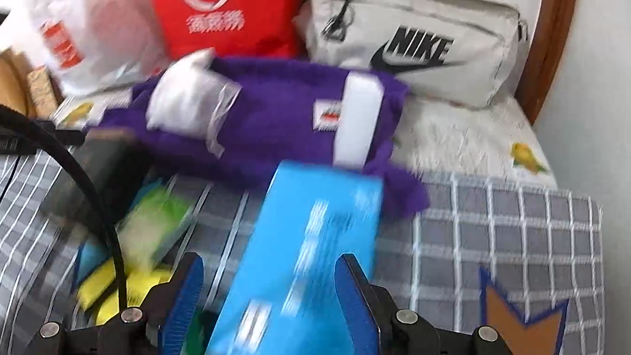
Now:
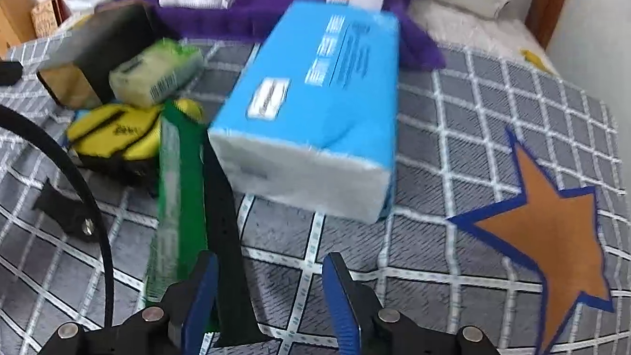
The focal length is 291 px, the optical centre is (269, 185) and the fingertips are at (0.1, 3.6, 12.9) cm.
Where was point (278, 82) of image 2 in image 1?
[262, 308]
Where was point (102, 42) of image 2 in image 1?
[96, 188]
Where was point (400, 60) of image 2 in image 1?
[383, 213]
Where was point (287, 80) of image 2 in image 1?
[269, 306]
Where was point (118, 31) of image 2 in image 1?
[111, 173]
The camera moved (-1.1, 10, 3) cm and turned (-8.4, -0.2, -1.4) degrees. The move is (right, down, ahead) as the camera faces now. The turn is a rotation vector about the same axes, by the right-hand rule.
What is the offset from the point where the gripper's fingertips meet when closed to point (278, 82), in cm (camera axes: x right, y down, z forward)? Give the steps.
Same point in image 1: (262, 308)
Lens distortion: small
Corrected for the turn = (262, 308) rotated by (8.4, 0.2, 1.4) degrees = (261, 260)
Shift in y = 260 - 82 = 178 px
Pixels from centre = 260 - 185 = 75 px
Depth = (focal length · move down - pixels from centre · move ahead) / shift = (291 · 10 - 75 · 3) / 178 = (2910 - 225) / 178 = 2685 / 178 = 15.1 cm
Right of the camera ≈ 0.5 cm
Down from the camera ≈ -5.6 cm
Offset = (right, down, depth) - fingertips = (0.5, -5.6, 15.1) - (0.1, 3.6, 12.9) = (0.4, -9.2, 2.2) cm
Between the fingers? no
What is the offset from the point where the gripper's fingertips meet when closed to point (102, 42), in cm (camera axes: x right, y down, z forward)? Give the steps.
Same point in image 1: (96, 188)
Lens distortion: too large to triangulate
Depth by eye ≈ 21.1 cm
Right of the camera ≈ -15.4 cm
Down from the camera ≈ -13.2 cm
Offset = (right, down, depth) - fingertips = (-15.4, -13.2, 21.1) - (0.1, 3.6, 12.9) = (-15.5, -16.8, 8.2) cm
Between the fingers? no
